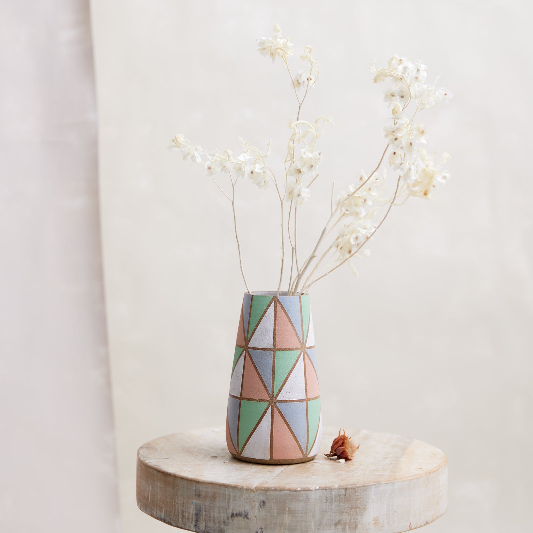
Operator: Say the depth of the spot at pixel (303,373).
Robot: By my estimate, the spot at pixel (303,373) is 1054 millimeters from the camera.
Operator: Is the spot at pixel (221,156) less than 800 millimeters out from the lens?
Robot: No.
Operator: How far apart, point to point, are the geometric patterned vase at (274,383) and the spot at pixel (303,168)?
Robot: As the crow flies, the geometric patterned vase at (274,383) to the spot at pixel (303,168) is 240 millimeters.
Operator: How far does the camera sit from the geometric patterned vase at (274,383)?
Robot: By my estimate, the geometric patterned vase at (274,383) is 1039 millimeters from the camera.
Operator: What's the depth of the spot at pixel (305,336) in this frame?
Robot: Along the camera's viewing axis, the spot at pixel (305,336) is 1066 millimeters out.
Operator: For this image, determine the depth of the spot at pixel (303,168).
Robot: From the viewpoint of this photo, the spot at pixel (303,168) is 1041 millimeters away.
